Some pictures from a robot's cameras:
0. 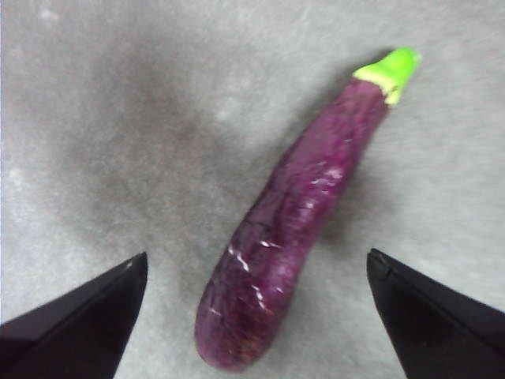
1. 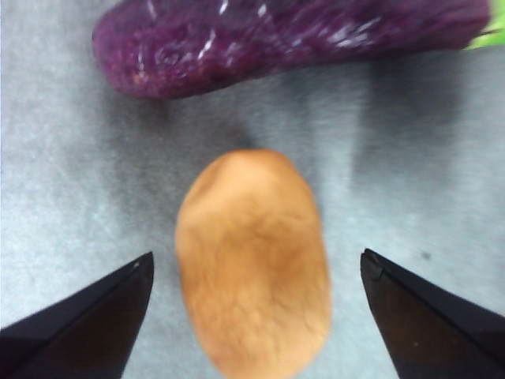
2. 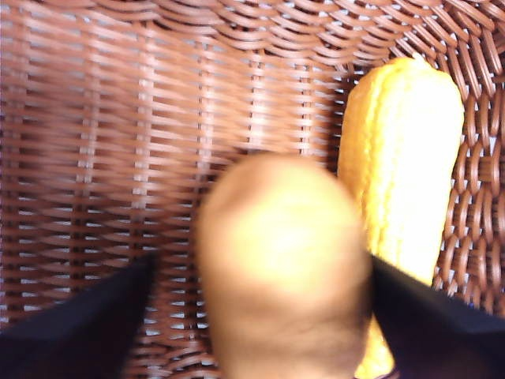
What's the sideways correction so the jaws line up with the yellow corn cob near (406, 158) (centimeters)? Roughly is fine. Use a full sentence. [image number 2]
Laterally, the yellow corn cob near (406, 158) lies away from the gripper tips by 5 cm to the right.
